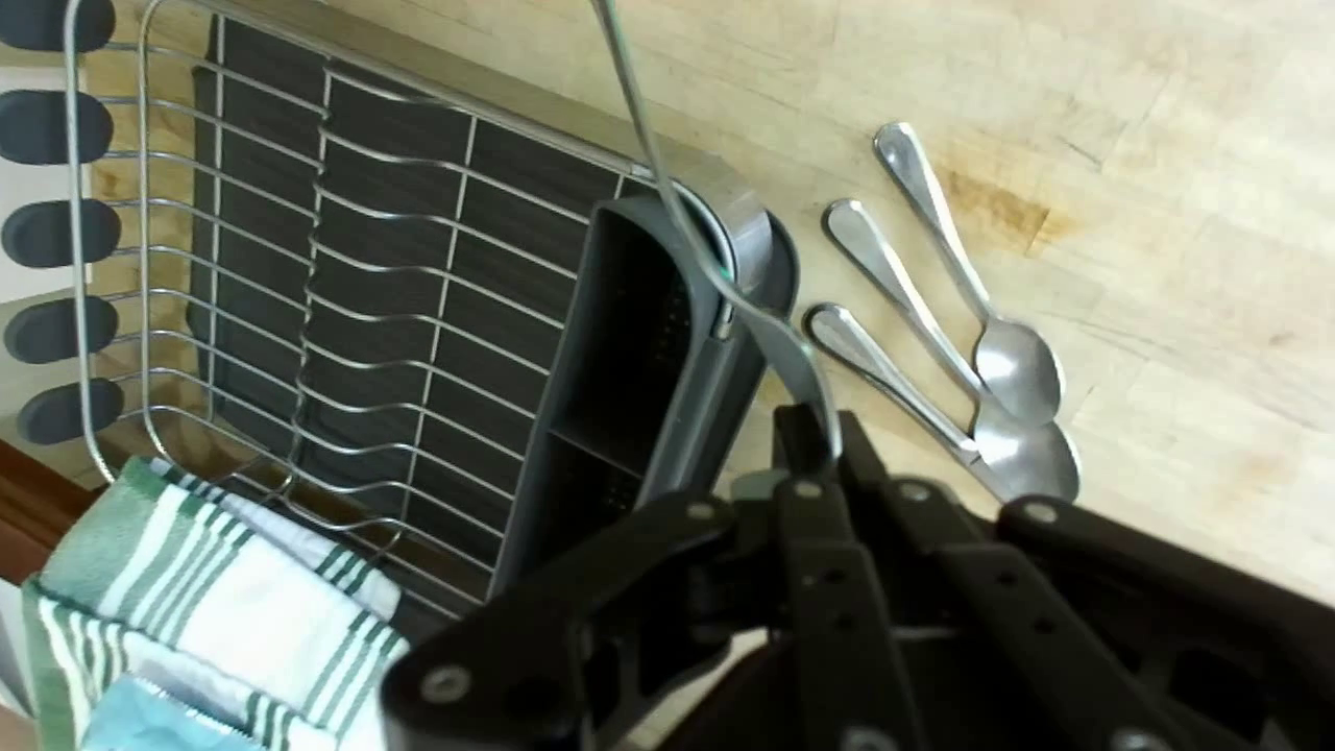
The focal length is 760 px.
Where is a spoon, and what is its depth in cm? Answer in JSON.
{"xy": [1017, 366], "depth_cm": 39.1}
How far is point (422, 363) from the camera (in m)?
0.462
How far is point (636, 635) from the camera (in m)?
0.110
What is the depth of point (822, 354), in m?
0.428
